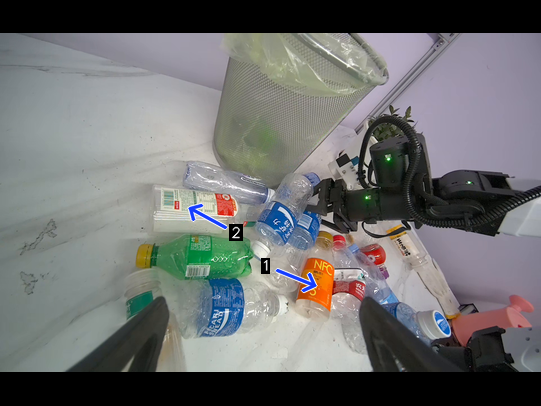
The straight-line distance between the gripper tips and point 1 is 246 millimetres.
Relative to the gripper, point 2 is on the left.
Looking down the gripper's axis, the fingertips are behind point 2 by 188 millimetres.
